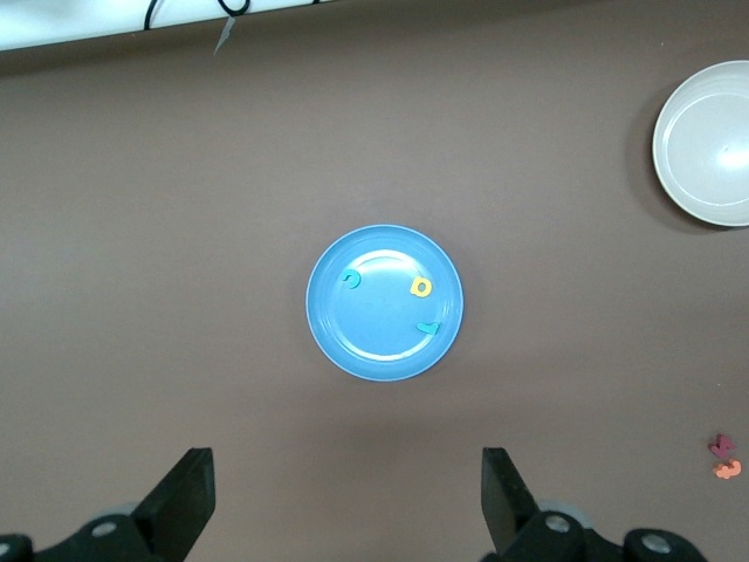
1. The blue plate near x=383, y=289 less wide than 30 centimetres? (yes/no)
yes
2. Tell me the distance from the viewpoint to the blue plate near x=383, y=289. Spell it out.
fifty-nine centimetres
